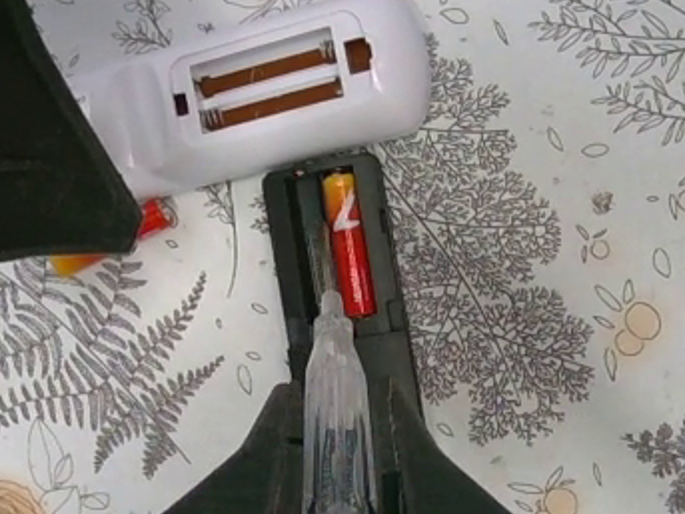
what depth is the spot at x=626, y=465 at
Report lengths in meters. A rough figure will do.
It's about 0.23 meters away.
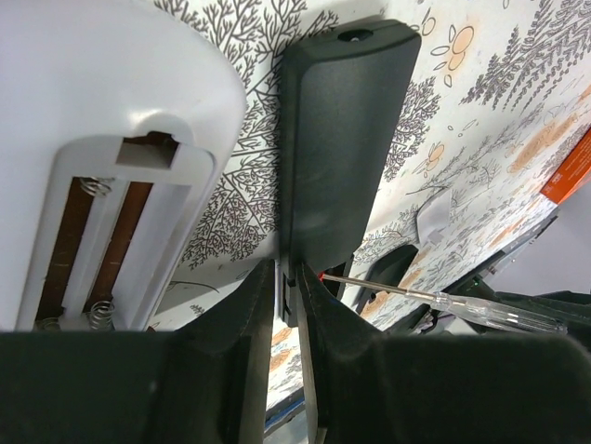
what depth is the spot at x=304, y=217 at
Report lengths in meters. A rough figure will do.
It's about 0.12 meters away.
